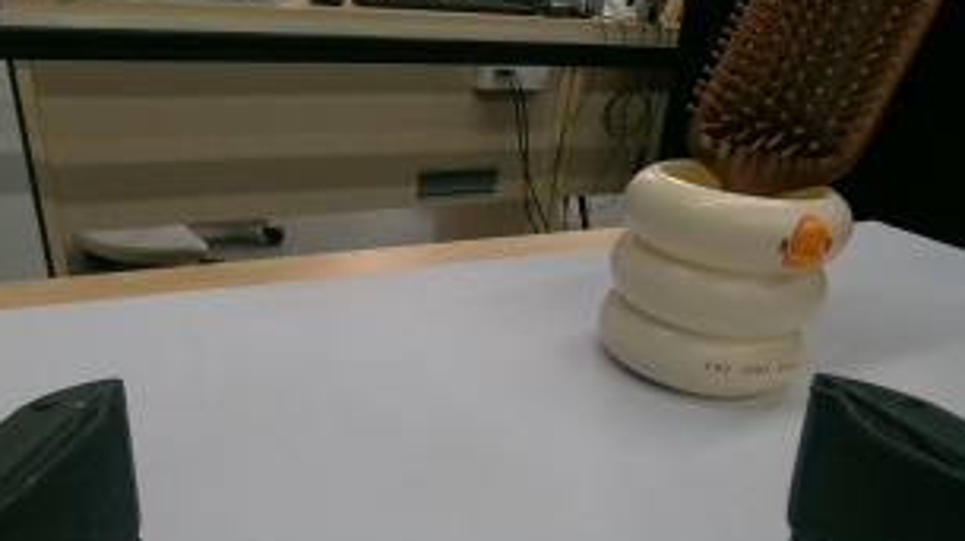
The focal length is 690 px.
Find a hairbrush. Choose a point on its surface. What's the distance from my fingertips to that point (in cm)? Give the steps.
Where the fingertips would meet: pixel (448, 406), depth ≈ 11.4 cm
Hairbrush: pixel (821, 39), depth ≈ 31.8 cm
Ahead = object depth − fingertip depth = 31.8 − 11.4 = 20.4 cm
Right of the fingertips ≈ 19.2 cm
Down from the fingertips ≈ -15.8 cm
Distance = √(ahead² + right² + down²) = √(20.4² + 19.2² + (-15.8)²) = 32.2 cm
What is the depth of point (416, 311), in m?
0.413
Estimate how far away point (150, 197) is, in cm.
138.3
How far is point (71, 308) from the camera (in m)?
0.388
